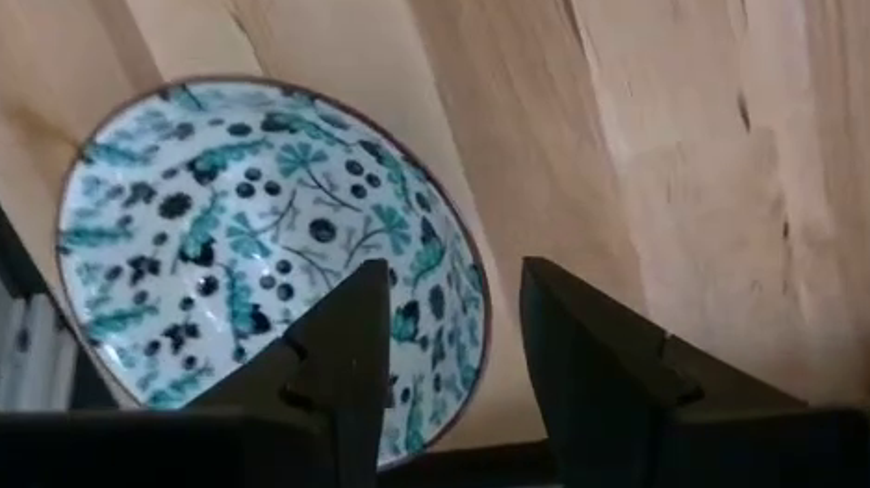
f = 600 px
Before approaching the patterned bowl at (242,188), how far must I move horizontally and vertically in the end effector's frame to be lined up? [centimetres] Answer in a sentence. It's 6.9 centimeters left and 2.2 centimeters down.
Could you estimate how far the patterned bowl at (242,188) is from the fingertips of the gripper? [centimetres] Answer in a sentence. I'd put it at 12.5 centimeters.
